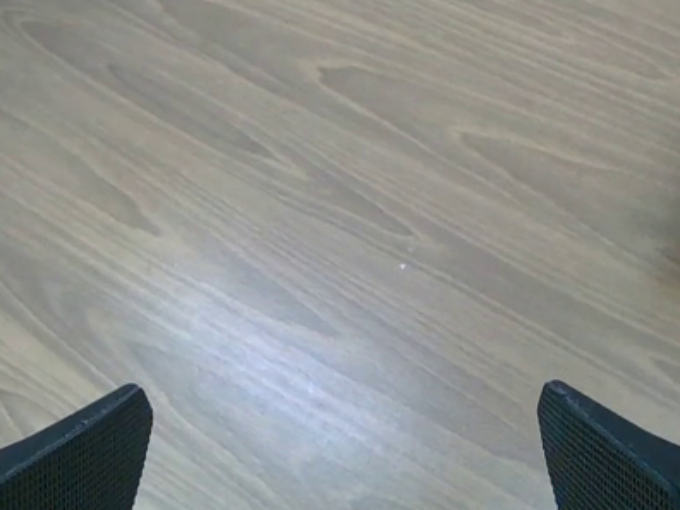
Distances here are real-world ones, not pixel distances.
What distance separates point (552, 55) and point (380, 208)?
14.9 cm

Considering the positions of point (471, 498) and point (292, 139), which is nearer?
point (471, 498)

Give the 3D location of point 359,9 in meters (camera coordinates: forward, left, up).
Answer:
(0.476, -0.014, 0.168)

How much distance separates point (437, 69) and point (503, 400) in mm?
220

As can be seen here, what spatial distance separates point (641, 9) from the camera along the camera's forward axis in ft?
1.416

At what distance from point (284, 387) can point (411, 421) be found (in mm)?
71

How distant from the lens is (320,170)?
1.383 feet

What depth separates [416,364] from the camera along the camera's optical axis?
1.160 feet

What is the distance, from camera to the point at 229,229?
16.31 inches

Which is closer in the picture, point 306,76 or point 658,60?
point 658,60

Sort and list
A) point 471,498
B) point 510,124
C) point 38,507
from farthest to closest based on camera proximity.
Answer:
point 510,124 → point 471,498 → point 38,507

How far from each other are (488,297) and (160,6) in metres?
0.332

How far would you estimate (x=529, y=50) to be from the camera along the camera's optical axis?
0.433 m

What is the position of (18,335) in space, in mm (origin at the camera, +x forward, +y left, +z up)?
(408, 193, -49)

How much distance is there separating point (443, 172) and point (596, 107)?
100 mm

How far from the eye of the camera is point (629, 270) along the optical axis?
13.96 inches

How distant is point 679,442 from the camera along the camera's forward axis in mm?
311

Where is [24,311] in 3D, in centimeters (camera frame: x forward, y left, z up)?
(41.5, 19.2, -3.5)

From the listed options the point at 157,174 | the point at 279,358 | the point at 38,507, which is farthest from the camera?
the point at 157,174

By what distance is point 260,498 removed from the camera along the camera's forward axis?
33.7 cm

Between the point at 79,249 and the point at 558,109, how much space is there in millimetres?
307

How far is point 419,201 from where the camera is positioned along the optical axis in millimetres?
398

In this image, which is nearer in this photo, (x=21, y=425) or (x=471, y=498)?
(x=471, y=498)
